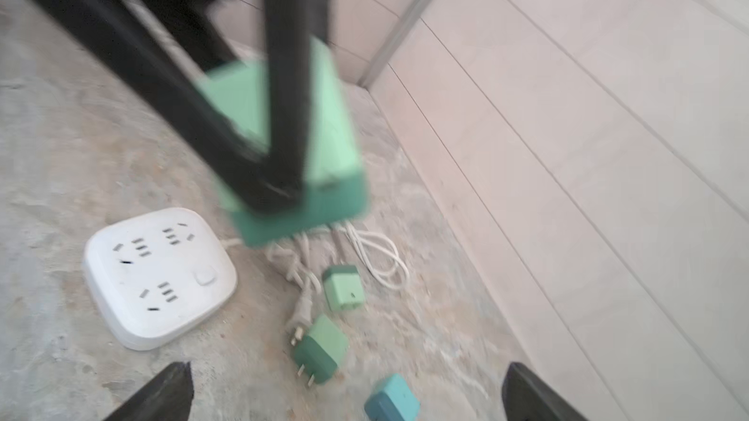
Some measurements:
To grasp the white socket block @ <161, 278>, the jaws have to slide left.
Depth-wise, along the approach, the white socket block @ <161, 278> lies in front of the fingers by 14.4 centimeters.
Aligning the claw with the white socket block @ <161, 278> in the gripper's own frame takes 14.0 centimeters to the left and 8.1 centimeters down.
